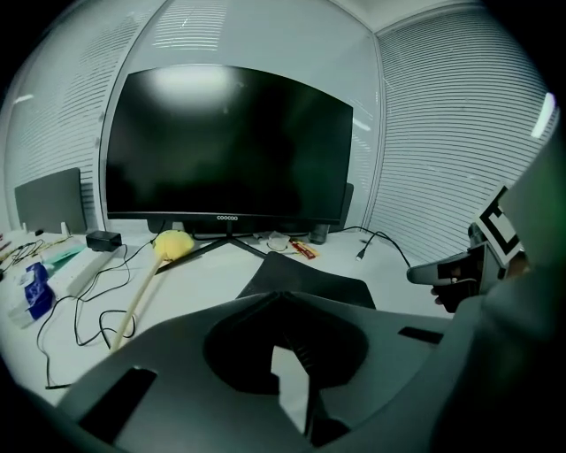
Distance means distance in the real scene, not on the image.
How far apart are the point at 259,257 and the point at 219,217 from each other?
0.141 meters

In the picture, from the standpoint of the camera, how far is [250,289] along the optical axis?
230mm

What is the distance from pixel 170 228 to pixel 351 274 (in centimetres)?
54.0

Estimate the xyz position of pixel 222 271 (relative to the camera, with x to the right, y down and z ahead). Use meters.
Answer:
(-0.129, 0.095, 0.263)

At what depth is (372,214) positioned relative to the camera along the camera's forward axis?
2.416 ft

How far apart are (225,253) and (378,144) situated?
3.157ft

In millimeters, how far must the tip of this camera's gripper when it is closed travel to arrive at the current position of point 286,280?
169

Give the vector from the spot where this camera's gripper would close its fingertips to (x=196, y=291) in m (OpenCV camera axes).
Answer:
(-0.160, 0.061, 0.089)

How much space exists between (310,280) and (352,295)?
0.096m

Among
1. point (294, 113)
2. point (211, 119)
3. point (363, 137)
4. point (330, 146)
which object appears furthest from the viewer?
point (363, 137)

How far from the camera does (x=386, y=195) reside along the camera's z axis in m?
0.645

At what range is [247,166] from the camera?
0.257 meters

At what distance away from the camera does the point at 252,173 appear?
265 millimetres

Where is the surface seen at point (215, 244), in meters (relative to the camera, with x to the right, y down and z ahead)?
(-0.177, 0.047, 0.329)

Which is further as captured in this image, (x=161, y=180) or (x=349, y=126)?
(x=349, y=126)

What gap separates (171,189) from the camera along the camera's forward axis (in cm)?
21.9

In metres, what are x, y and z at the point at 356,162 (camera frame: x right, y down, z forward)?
(0.389, -0.340, 0.608)

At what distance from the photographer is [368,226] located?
0.766m

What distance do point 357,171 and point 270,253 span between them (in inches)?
25.22

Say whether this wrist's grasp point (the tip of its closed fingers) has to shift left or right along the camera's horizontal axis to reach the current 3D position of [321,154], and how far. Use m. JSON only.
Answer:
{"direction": "right", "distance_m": 0.088}

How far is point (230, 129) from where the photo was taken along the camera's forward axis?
8.79 inches

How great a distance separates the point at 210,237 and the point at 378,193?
888 millimetres

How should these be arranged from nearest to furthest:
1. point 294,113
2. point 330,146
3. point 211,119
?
point 211,119 → point 294,113 → point 330,146

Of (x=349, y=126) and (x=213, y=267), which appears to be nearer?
(x=213, y=267)

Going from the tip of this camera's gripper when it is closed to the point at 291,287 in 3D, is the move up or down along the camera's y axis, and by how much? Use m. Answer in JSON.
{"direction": "down", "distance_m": 0.067}

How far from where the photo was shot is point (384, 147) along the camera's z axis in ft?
2.014

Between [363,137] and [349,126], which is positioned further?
[363,137]
